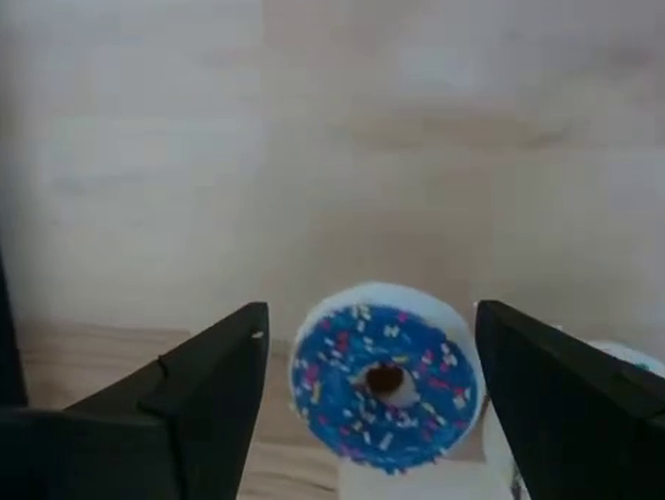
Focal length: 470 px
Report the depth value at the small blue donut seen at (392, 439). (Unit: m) 0.114m
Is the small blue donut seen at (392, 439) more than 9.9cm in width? No
